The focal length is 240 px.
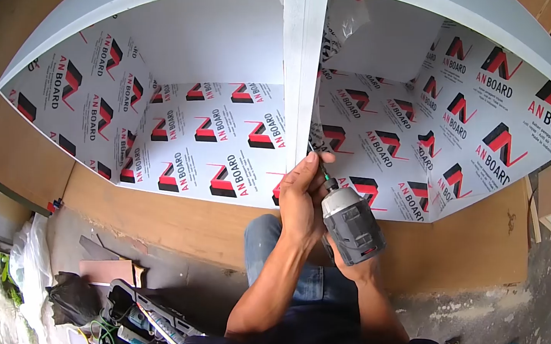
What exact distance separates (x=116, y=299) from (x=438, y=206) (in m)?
1.157

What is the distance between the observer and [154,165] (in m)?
0.889

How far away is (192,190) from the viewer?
2.741 feet

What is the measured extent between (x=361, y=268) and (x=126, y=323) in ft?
2.570

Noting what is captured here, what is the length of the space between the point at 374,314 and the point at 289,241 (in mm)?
207

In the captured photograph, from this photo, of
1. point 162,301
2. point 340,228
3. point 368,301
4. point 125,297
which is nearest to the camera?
point 340,228

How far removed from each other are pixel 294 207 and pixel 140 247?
0.891 metres

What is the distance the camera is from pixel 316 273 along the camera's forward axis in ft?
1.908

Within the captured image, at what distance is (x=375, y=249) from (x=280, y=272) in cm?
14.7

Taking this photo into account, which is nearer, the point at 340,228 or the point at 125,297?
the point at 340,228

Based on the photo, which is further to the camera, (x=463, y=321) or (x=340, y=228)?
(x=463, y=321)

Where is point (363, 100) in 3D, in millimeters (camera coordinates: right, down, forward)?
(372, -315, 942)

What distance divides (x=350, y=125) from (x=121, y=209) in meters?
1.049

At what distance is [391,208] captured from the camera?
753mm

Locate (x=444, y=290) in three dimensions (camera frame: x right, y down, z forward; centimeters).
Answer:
(68.7, 49.4, 70.6)

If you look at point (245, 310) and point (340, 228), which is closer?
point (340, 228)

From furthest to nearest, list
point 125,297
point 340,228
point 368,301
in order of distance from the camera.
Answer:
point 125,297
point 368,301
point 340,228

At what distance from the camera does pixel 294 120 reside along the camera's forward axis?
33.2 cm

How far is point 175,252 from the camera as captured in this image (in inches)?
33.76

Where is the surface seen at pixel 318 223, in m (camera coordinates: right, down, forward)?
(0.059, 0.073, 0.324)

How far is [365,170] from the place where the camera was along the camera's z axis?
32.36 inches

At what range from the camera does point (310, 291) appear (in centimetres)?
54.5

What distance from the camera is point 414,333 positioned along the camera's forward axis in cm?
65.2
